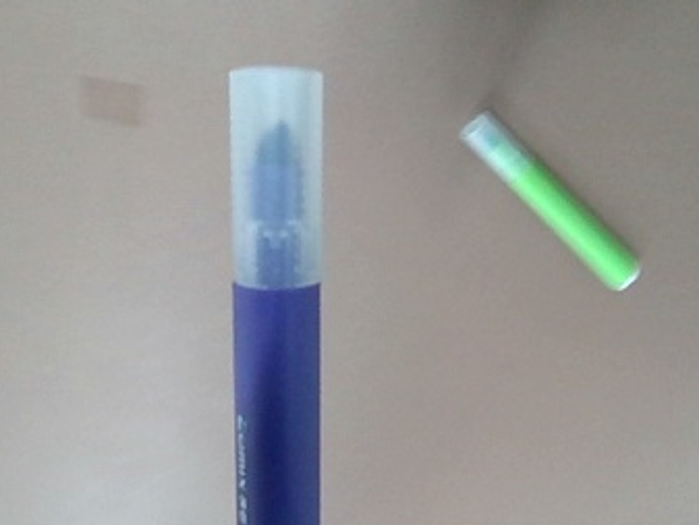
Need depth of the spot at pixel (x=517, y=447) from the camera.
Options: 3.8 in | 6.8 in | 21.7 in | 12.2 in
21.7 in
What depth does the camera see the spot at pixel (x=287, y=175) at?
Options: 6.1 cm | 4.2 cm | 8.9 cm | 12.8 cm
12.8 cm
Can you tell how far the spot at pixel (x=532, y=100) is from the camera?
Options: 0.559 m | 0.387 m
0.387 m
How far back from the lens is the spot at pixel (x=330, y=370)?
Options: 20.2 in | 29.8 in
20.2 in
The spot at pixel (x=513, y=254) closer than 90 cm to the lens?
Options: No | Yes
Yes
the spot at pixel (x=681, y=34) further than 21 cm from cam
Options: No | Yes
Yes
